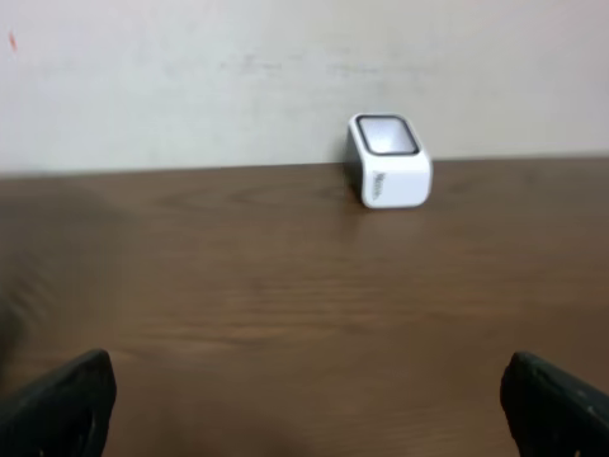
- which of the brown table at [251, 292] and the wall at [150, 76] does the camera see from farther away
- the wall
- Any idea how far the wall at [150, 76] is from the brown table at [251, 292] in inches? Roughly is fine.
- 13 inches
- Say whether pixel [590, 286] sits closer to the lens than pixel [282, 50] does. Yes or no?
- yes
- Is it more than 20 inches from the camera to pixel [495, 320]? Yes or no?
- no
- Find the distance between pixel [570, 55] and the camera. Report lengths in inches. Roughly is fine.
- 25 inches
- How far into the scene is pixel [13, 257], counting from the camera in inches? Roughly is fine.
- 16 inches
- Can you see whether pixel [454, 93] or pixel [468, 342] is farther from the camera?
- pixel [454, 93]
